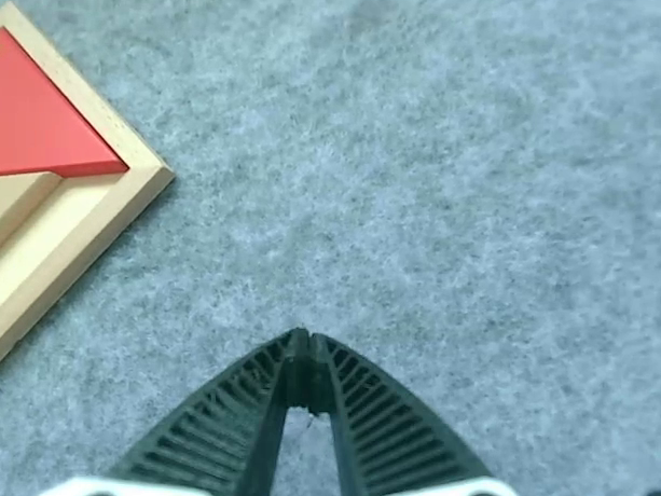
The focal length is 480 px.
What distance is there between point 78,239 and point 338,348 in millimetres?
108

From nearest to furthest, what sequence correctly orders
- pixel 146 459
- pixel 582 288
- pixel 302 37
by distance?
pixel 146 459
pixel 582 288
pixel 302 37

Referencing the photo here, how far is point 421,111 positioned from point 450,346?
7.6 cm

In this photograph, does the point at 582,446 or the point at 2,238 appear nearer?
the point at 582,446

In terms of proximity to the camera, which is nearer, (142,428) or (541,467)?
(541,467)

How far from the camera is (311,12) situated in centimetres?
17.9

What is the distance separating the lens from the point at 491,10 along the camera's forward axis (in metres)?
0.161

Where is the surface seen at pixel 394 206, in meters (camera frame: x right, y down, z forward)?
(0.020, -0.013, 0.153)

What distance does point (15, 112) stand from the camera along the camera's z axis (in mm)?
192

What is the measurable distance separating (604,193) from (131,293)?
15.4 centimetres

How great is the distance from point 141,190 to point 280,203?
0.161 ft

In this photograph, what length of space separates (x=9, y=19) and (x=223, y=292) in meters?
0.157

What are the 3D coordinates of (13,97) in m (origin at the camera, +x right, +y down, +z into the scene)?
(-0.125, -0.059, 0.194)

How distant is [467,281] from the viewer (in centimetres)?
14.2

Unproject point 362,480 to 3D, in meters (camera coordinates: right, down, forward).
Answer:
(0.005, 0.038, 0.080)

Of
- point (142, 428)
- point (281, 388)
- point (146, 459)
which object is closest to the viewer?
point (146, 459)

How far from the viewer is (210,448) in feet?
0.283

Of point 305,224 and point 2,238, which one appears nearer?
point 305,224

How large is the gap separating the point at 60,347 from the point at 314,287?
0.310 feet

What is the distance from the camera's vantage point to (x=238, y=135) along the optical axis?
17.5cm

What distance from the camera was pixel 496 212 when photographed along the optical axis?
0.144 m

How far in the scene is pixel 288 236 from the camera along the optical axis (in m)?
0.160

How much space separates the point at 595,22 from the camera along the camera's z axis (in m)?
0.150
